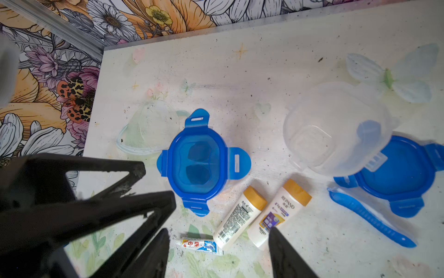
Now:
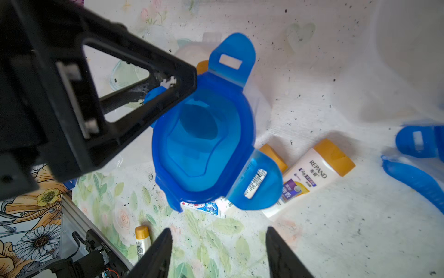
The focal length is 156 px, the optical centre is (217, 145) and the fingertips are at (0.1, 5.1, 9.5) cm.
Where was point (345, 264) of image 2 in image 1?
[325, 277]
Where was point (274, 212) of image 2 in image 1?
[262, 241]
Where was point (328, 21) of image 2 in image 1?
[278, 102]
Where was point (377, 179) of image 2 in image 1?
[329, 205]
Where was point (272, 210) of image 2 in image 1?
[260, 240]
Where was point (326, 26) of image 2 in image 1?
[277, 105]
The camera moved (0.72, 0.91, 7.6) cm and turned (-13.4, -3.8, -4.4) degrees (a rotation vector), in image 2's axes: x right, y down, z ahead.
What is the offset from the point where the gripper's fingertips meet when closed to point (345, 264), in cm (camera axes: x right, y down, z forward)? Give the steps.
Match in image 1: (325, 277)
Lens distortion: small
Without the rotation = (325, 277) rotated by (13.4, 3.8, 4.4) degrees = (314, 235)
Parallax in x = 314 - 345 = -31 px
Pixels from centre = 314 - 217 = 97 px
Depth = (focal length * move right - pixels from centre * move ahead) / parallax = (156 * 0.72 - 97 * 7.6) / (-31) = (112.32 - 737.2) / (-31) = -624.88 / (-31) = 20.2 cm
Right of the camera: about 16.6 cm
Down from the camera: about 14.5 cm
Offset = (right, down, depth) - fingertips = (16.6, 14.5, 20.2) - (0.1, 5.1, 9.5) = (16.5, 9.4, 10.7) cm
Would closing now pinch that exact spot? no
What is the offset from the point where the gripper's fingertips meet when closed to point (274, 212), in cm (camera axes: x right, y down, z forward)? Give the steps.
Match in image 1: (262, 241)
Lens distortion: small, but non-square pixels can throw off triangulation
Depth: about 21.3 cm
Right of the camera: about 7.8 cm
Down from the camera: about 8.6 cm
Offset = (right, down, depth) - fingertips = (7.8, 8.6, 21.3) - (0.1, 5.1, 9.5) = (7.7, 3.5, 11.8) cm
Would closing now pinch that exact spot? no
